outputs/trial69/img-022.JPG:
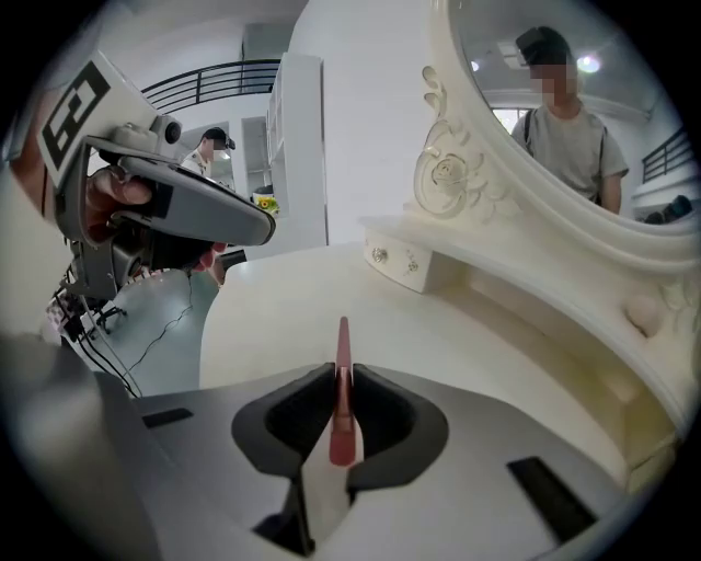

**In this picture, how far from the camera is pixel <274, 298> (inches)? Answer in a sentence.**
I'd say 9.8 inches.

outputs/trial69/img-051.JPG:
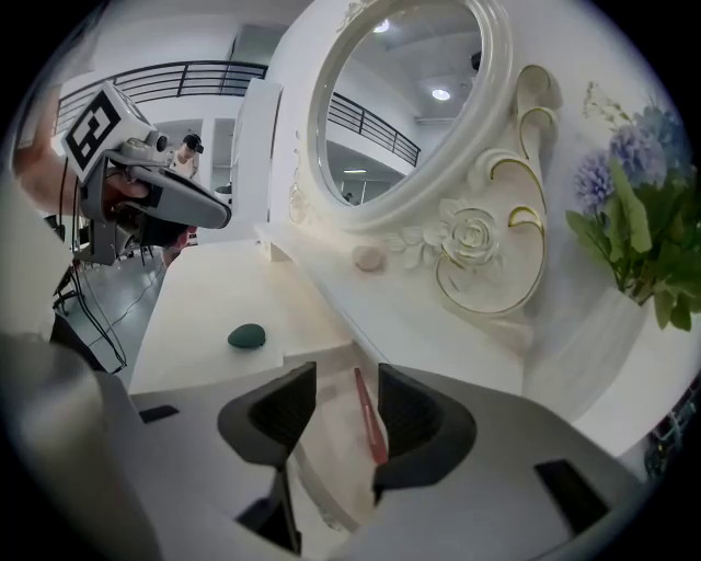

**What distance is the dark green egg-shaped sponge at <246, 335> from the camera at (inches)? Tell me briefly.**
8.4 inches from the camera.

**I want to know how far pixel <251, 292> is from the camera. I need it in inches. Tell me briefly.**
Roughly 12.9 inches from the viewpoint.

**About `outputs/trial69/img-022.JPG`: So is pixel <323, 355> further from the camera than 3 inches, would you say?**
Yes

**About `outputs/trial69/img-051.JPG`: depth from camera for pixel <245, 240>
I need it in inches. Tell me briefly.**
Roughly 24.8 inches from the viewpoint.

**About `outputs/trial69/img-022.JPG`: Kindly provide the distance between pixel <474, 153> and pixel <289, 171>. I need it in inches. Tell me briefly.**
roughly 40.1 inches

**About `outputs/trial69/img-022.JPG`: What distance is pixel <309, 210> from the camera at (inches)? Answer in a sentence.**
I'd say 41.8 inches.

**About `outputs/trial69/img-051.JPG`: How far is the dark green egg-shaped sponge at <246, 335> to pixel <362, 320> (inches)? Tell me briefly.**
Around 6.8 inches.

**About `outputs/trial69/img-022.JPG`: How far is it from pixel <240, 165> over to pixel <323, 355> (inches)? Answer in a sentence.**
It's about 127.3 inches.

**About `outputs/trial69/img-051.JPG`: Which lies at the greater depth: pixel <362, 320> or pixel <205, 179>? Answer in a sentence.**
I'd go with pixel <205, 179>.

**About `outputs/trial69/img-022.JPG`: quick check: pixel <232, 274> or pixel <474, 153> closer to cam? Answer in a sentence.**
Pretty sure it's pixel <474, 153>.

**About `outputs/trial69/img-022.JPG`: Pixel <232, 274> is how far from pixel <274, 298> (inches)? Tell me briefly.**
About 6.4 inches, straight-line.

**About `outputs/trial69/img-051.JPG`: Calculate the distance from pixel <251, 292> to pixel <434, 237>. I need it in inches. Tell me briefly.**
Best guess: 13.9 inches.

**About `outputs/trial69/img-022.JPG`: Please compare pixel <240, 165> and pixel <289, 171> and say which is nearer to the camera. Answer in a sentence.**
I'd say pixel <289, 171>.

